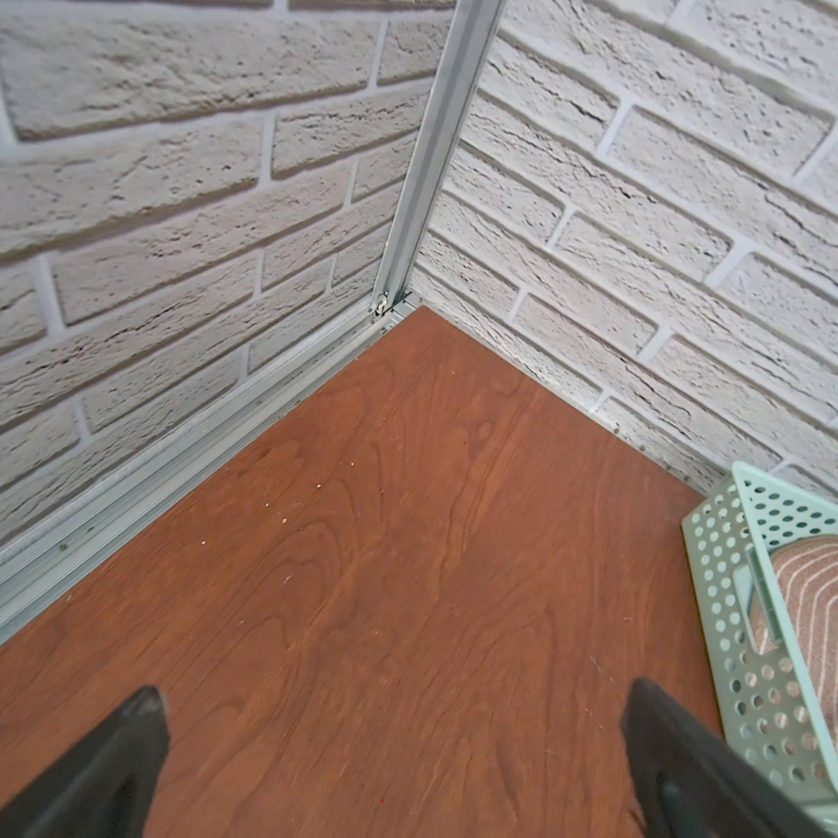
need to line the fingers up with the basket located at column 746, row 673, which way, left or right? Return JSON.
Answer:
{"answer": "right"}
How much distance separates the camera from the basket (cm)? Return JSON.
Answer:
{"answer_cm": 33.4}
